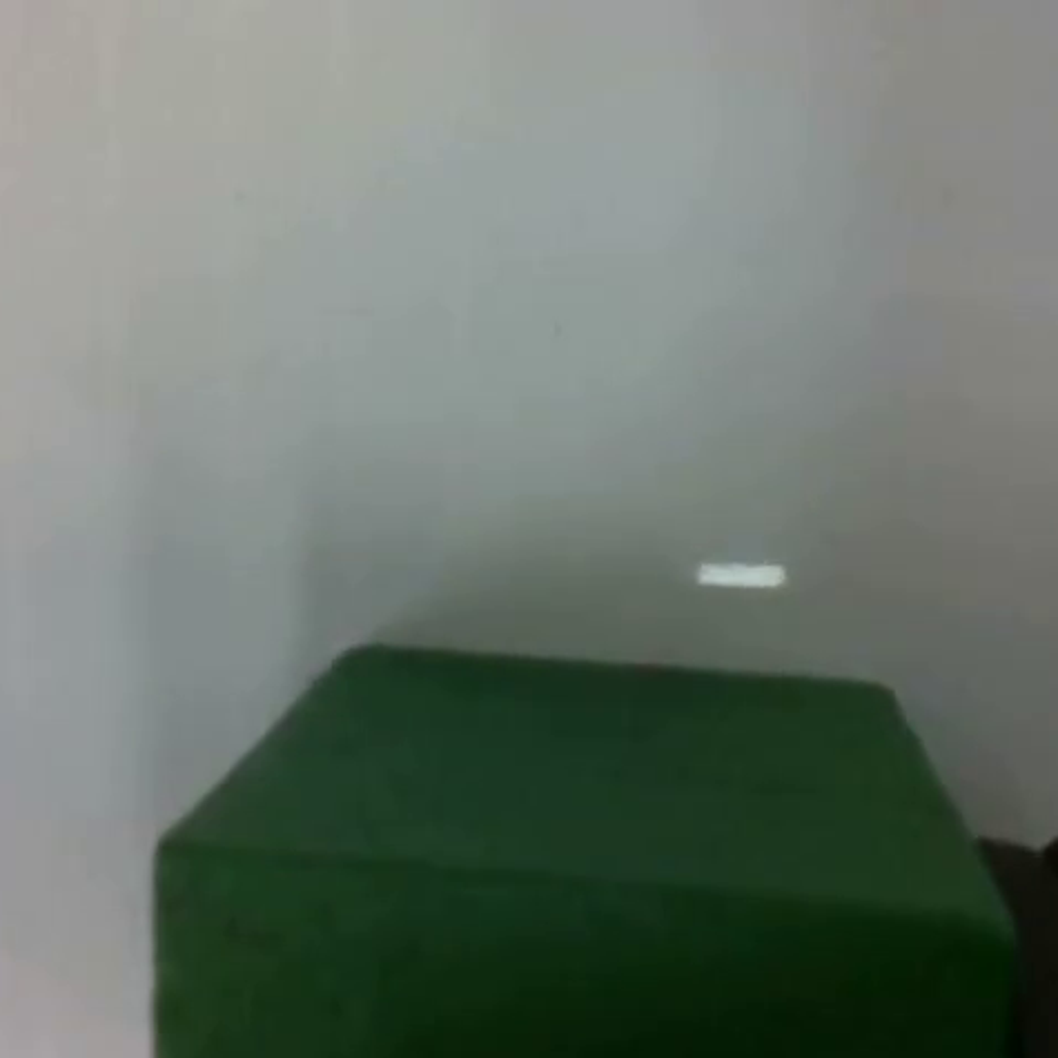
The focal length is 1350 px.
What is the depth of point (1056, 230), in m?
0.117
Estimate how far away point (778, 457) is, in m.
0.123
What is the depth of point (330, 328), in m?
0.127
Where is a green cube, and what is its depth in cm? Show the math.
Location: (582, 869)
Endpoints: (157, 857), (978, 857)
Size in the image = 978 - 157 = 821 px
Actual size ≈ 5.4 cm
Depth = focal length · actual size / size in the image = 1350 · 5.4 / 821 = 8.9 cm
